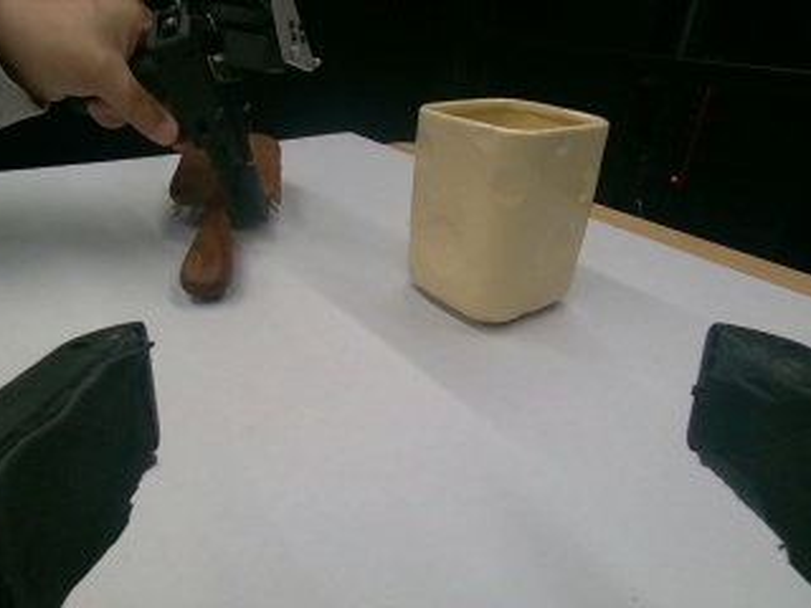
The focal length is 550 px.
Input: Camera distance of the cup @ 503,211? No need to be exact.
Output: 27 cm.
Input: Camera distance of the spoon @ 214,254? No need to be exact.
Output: 33 cm.
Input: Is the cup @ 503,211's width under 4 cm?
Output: No.
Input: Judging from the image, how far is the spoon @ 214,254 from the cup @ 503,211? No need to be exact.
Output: 17 cm.
